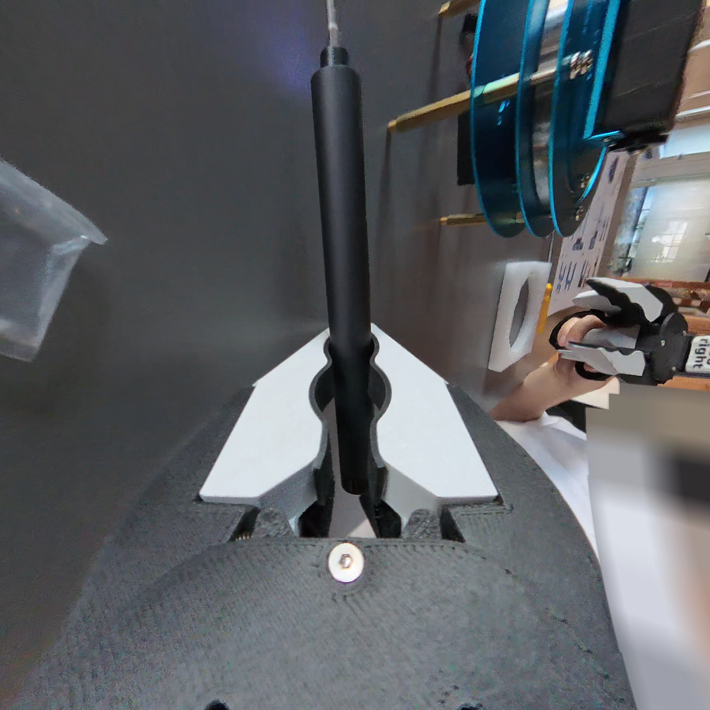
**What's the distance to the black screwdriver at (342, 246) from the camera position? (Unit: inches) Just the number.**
4

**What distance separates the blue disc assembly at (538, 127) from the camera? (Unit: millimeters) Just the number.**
111

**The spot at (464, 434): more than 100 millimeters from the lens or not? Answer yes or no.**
no

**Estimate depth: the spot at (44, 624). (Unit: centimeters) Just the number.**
10

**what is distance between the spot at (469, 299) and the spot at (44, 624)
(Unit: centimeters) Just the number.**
29

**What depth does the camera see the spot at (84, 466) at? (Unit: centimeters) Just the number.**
9

